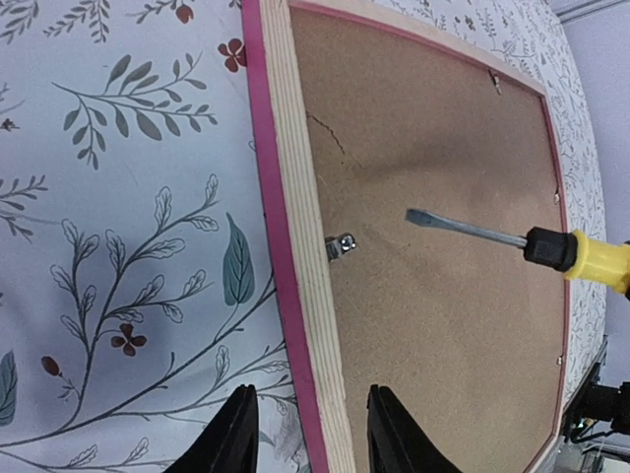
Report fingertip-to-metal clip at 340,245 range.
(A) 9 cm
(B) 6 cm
B
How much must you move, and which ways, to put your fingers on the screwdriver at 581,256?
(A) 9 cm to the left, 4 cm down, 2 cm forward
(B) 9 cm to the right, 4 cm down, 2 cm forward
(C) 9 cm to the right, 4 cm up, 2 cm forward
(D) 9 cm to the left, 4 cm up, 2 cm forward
C
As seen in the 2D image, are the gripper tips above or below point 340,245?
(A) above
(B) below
B
